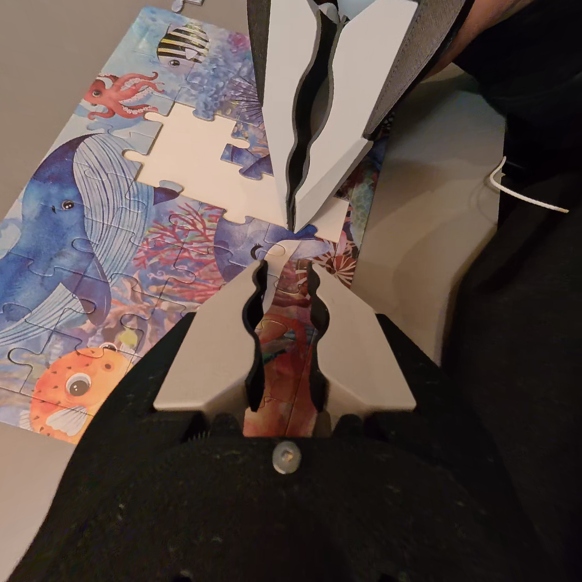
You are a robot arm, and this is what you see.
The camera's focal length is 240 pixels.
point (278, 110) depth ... 12.0 centimeters
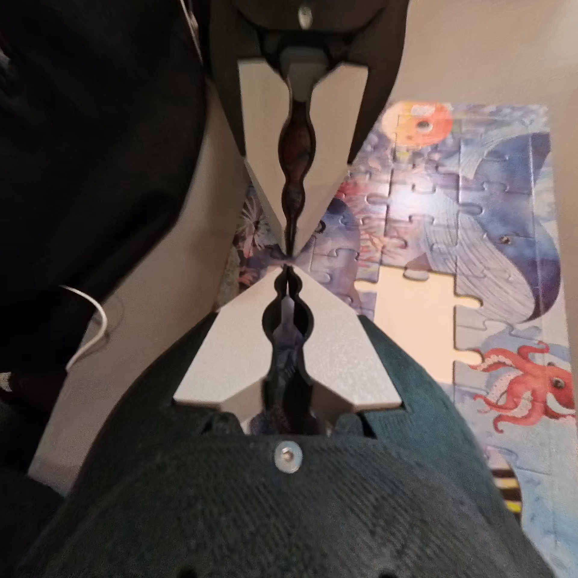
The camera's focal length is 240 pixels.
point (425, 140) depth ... 19.1 centimeters
